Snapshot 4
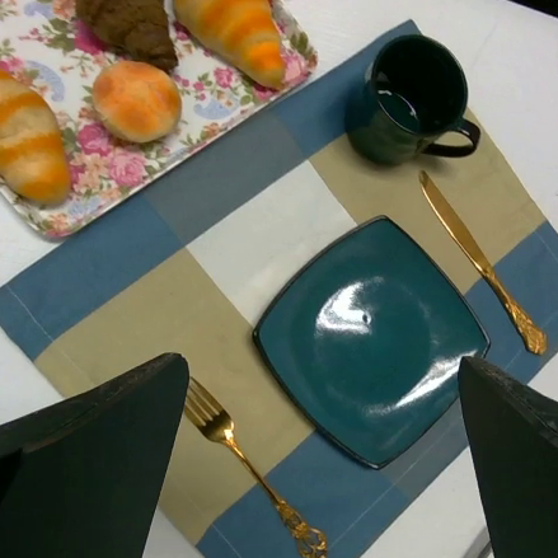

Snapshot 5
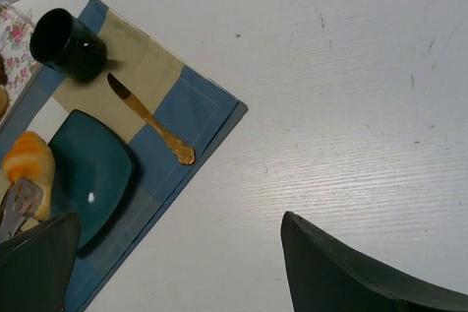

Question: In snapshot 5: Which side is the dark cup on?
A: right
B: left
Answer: B

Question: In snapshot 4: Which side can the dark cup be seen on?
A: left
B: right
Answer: B

